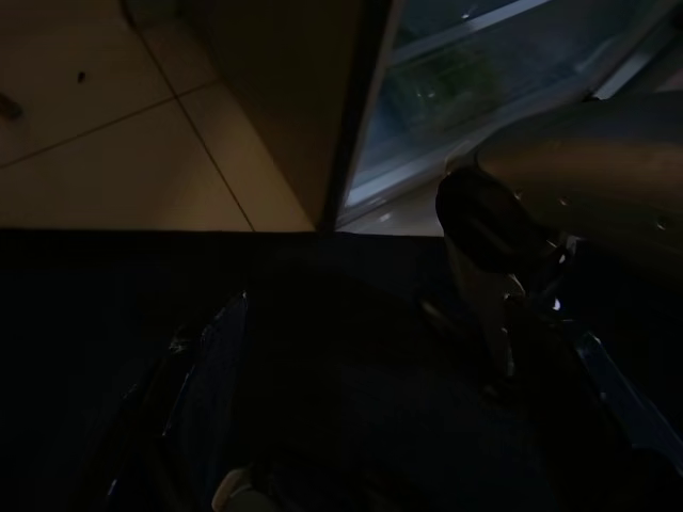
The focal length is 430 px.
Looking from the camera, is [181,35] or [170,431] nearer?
[170,431]

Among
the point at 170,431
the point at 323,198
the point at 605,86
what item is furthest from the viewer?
the point at 605,86

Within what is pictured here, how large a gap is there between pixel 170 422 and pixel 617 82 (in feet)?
2.968

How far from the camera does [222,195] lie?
0.693 metres

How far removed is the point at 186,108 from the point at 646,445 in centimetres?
83.2

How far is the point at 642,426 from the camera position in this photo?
0.064m

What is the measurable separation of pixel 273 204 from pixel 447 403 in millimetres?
396

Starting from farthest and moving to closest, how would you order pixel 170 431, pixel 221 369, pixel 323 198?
pixel 323 198
pixel 221 369
pixel 170 431

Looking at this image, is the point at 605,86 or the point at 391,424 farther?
the point at 605,86

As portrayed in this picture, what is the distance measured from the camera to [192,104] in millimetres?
769

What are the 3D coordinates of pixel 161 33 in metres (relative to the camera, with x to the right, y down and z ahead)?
(-0.353, -0.429, 0.814)

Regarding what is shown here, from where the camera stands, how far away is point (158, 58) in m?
0.799

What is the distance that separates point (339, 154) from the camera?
1.475ft

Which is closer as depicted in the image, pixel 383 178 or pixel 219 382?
pixel 219 382

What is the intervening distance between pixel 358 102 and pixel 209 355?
326 millimetres

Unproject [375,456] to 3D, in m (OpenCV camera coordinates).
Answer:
(0.040, 0.261, 0.551)

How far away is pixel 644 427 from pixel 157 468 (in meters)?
0.075

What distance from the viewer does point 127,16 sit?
80.2 centimetres

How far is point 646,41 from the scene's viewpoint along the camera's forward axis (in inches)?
27.12

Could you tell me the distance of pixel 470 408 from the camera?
0.578 metres

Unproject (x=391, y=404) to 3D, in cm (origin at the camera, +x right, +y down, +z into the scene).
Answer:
(6.3, 20.2, 57.6)

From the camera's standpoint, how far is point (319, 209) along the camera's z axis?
1.947ft

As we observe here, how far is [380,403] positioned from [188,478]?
1.766 feet
